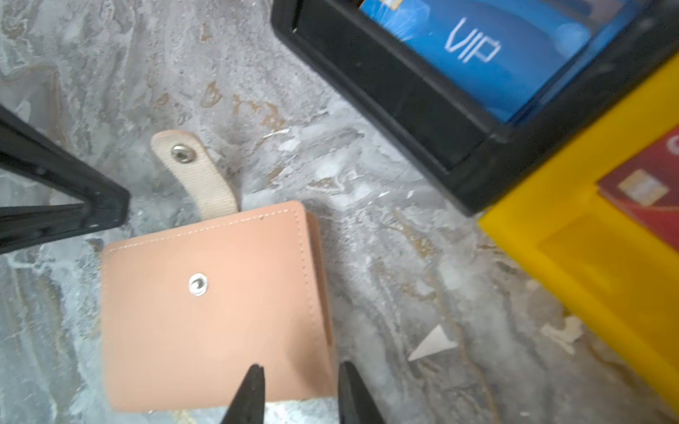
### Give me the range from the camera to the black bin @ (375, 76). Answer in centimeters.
11.6

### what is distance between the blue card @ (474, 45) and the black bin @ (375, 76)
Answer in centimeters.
4.8

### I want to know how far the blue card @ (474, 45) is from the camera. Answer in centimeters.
13.2

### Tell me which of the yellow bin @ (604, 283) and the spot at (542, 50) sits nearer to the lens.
yellow bin @ (604, 283)

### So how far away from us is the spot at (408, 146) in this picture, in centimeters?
11.5

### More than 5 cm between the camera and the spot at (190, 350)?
Yes

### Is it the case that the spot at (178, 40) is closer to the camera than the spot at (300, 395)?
No

